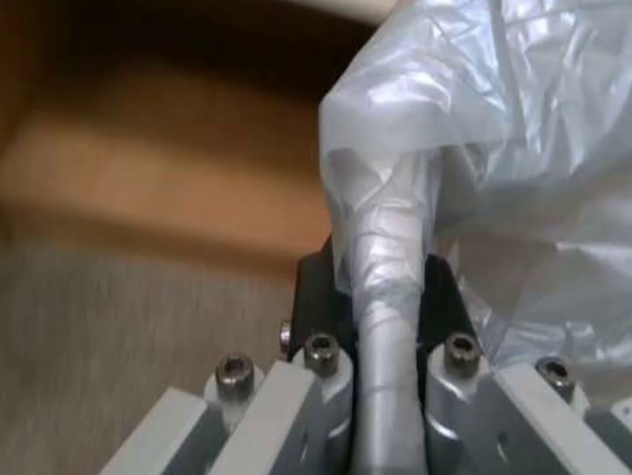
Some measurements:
**Question:** depth of pixel 229,137
**Answer:** 0.495 m

**Question:** Estimate the distance from the camera to pixel 136,116.
**Answer:** 0.484 m

**Question:** Say the depth of pixel 202,15.
**Answer:** 0.597 m

**Question:** Please compute the straight-line distance between pixel 38,80 and pixel 168,274.
**Answer:** 0.218 m

**Question:** Give me the depth of pixel 168,274.
**Answer:** 0.458 m

**Question:** What's the z-distance of pixel 204,302 from the camera?
**Answer:** 0.455 m

**Question:** In this picture, how far from the camera is pixel 38,80?
**Answer:** 0.476 m

**Question:** How much distance separates the camera from pixel 61,283?
**Answer:** 0.438 m

